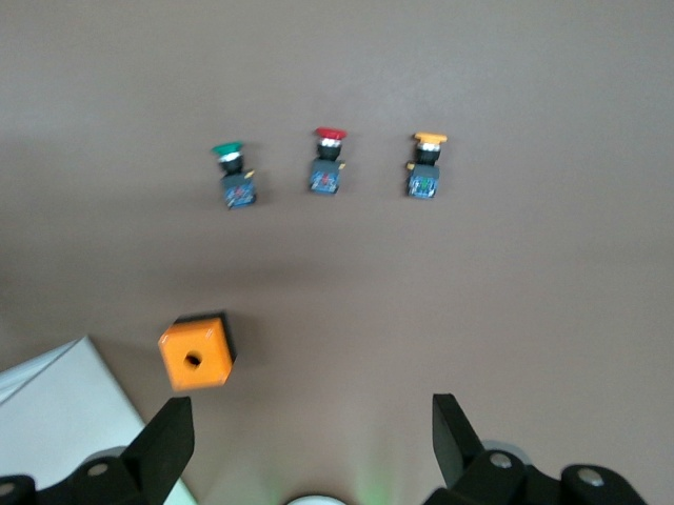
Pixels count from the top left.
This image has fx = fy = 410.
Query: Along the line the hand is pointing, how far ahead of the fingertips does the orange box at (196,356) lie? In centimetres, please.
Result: 37.5 cm
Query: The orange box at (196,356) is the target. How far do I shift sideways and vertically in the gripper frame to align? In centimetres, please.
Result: left 17.9 cm / down 12.2 cm
